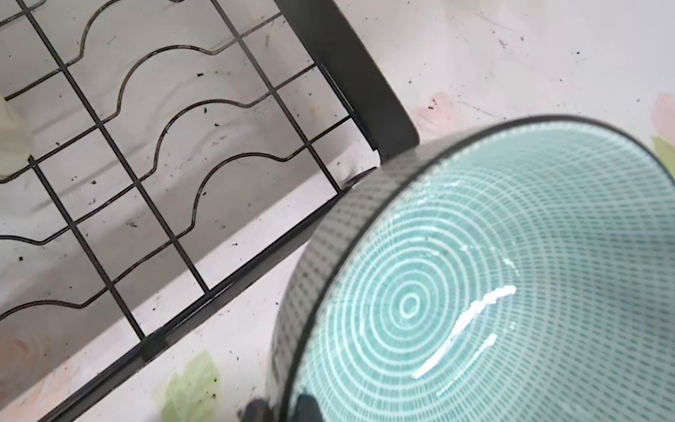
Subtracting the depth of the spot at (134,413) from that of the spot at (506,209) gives -5 inches.
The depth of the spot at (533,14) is 15 inches.
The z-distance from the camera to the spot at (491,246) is 6 inches.
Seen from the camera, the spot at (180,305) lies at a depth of 11 inches.
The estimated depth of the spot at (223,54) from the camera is 12 inches.
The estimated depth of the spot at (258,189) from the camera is 12 inches.
